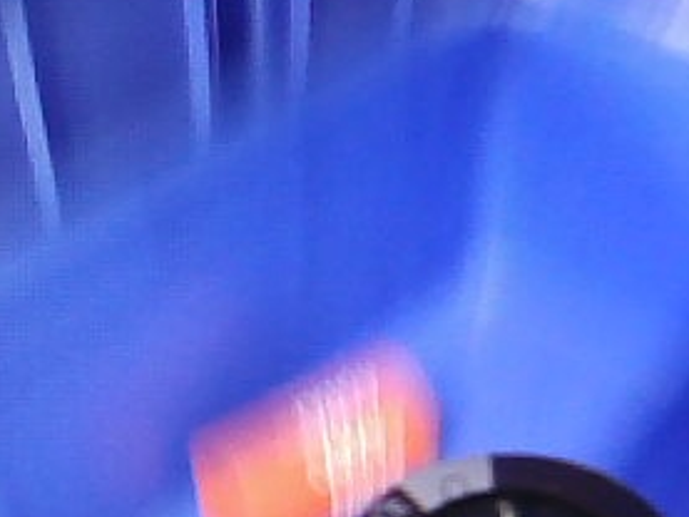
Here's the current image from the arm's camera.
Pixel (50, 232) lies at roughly 35.2 cm from the camera.
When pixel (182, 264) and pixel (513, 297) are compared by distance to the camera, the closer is pixel (182, 264).
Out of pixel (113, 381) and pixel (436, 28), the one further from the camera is pixel (436, 28).
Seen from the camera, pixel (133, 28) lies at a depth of 51.1 cm.
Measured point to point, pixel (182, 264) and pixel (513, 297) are 20.4 cm apart.
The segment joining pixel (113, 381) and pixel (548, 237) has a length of 22.5 cm.
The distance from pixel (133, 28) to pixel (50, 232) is 18.0 cm.
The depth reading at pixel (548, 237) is 54.6 cm.
